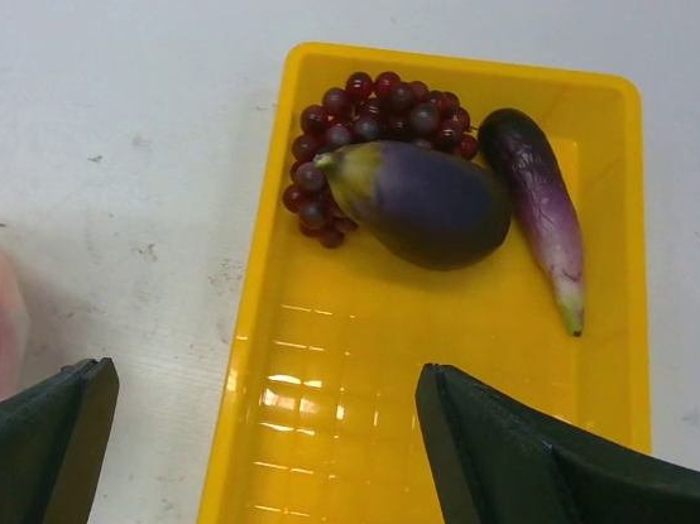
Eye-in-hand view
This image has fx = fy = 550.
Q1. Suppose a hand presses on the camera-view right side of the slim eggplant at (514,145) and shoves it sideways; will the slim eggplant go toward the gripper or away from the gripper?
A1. toward the gripper

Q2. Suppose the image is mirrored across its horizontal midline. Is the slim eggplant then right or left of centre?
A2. right

